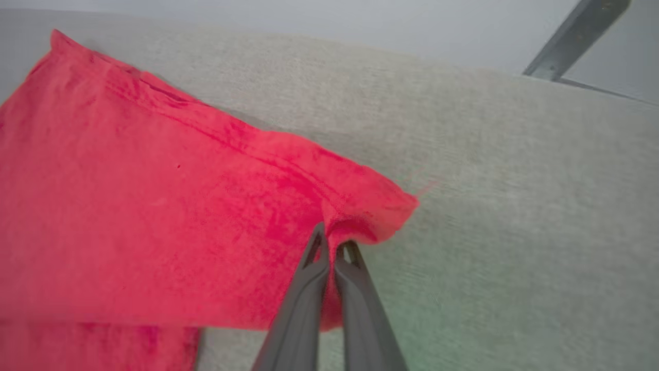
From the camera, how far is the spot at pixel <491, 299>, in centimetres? 12.9
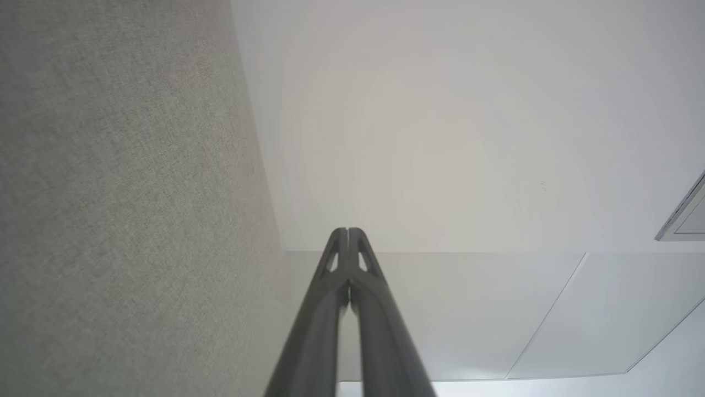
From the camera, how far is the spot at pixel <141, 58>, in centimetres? 16.5
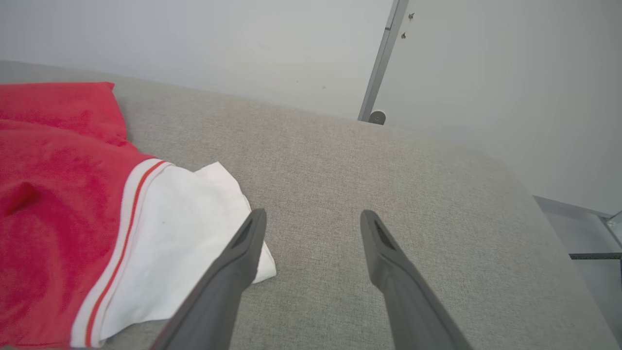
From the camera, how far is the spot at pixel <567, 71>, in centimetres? 47.5
